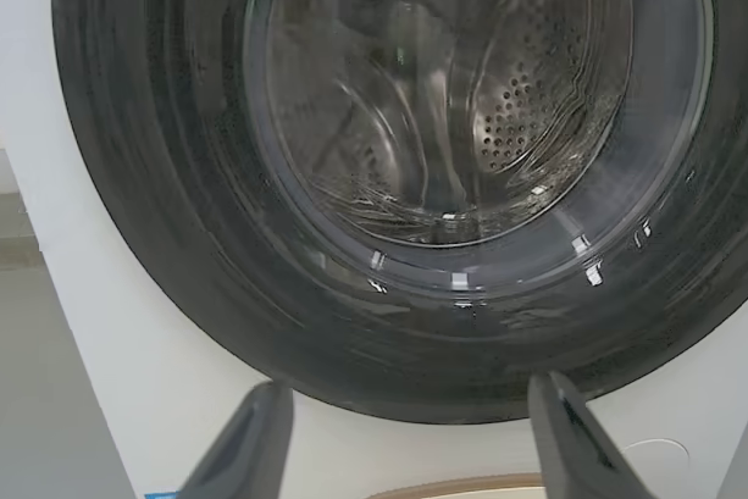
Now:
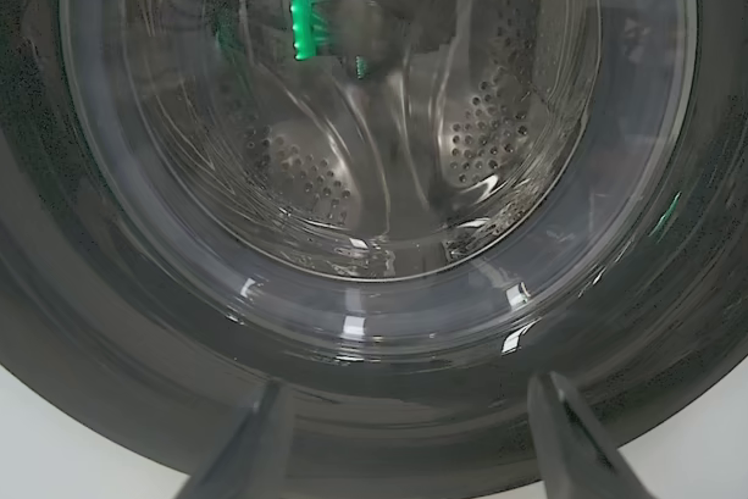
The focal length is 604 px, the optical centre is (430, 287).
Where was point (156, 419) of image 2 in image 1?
[282, 346]
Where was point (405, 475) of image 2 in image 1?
[473, 396]
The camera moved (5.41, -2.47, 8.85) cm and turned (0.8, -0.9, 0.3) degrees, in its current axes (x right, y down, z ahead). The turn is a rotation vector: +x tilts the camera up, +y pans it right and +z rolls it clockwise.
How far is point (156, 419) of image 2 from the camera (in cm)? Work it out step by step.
In image 1: (282, 346)
Lens distortion: small
With the camera's turn undone = (282, 346) rotated by (-0.8, 0.9, -0.3) degrees = (292, 355)
Shift in x = 292 − 156 = 136 px
Pixels from centre = 292 − 430 = -138 px
Depth = (focal length × move right − pixels from centre × move ahead) / shift = (604 × 5.41 − (-138) × 8.85) / 136 = (3267.64 − (-1221.3)) / 136 = 4488.94 / 136 = 33.0 cm
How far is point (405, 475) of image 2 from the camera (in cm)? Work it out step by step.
In image 1: (473, 396)
Lens distortion: small
With the camera's turn undone = (473, 396) rotated by (-0.8, 0.9, -0.3) degrees = (483, 405)
Shift in x = 483 − 405 = 78 px
Pixels from centre = 483 − 430 = 53 px
Depth = (focal length × move right − pixels from centre × move ahead) / shift = (604 × 5.41 − 53 × 8.85) / 78 = (3267.64 − 469.05) / 78 = 2798.59 / 78 = 35.9 cm
